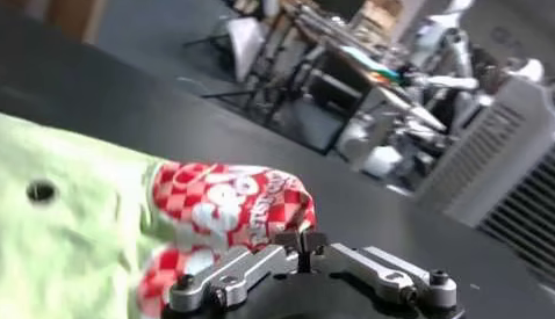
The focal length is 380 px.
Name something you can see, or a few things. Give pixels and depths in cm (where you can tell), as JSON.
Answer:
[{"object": "graphic", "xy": [228, 205]}, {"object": "cloth", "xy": [17, 246], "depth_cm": 25.4}]

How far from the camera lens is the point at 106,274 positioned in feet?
0.88

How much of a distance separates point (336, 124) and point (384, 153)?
0.90m

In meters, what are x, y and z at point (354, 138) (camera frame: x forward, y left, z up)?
(2.927, -0.595, 0.163)

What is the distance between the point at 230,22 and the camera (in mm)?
3086

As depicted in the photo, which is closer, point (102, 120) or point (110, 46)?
point (102, 120)

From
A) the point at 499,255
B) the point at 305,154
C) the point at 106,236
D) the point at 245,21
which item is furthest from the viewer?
the point at 245,21

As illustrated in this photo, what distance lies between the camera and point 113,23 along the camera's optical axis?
111.42 inches

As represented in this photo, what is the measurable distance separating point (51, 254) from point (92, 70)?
0.32 metres

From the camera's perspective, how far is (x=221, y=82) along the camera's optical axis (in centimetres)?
301.3

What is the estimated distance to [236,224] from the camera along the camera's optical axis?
0.29 m

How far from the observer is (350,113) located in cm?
252.3

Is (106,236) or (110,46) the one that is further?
(110,46)

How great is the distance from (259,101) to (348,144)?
78.4 cm

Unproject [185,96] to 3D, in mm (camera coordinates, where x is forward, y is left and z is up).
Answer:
(585, 141, 96)

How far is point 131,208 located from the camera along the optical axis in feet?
1.03

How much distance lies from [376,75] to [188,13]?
2953 millimetres

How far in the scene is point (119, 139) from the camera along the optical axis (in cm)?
42.1
